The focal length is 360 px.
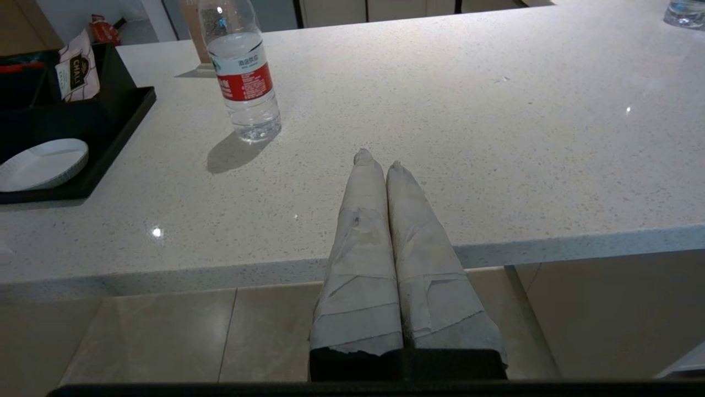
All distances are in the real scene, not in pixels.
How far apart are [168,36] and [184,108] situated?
1519mm

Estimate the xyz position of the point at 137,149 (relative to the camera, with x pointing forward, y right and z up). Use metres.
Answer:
(0.475, -0.298, 0.070)

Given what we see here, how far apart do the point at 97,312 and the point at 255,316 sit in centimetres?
60.1

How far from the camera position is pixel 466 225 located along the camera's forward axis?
34.3cm

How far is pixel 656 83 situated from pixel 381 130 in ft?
1.31

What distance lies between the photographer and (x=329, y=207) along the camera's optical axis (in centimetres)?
37.2

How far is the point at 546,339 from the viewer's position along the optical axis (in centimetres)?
104.9

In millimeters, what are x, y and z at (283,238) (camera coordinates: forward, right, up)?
(348, -72, -37)

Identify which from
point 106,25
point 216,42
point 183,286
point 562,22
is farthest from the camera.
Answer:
point 106,25

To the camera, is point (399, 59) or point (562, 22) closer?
point (399, 59)

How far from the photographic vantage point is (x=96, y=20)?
2850mm

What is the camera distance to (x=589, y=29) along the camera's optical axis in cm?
63.7

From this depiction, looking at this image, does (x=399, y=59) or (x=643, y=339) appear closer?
(x=399, y=59)

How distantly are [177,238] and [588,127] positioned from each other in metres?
0.49

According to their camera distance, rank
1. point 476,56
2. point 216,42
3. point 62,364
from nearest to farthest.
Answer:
point 216,42 → point 476,56 → point 62,364

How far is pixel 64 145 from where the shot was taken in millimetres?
471

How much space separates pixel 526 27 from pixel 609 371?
0.77 metres

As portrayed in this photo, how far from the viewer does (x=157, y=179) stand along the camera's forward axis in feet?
1.40

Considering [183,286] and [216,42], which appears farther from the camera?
[216,42]

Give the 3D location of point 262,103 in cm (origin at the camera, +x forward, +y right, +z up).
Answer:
(43.9, -11.8, 12.0)

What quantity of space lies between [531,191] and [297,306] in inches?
41.30

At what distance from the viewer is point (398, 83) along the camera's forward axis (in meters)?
0.55

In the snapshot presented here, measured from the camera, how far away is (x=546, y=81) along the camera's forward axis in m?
0.52
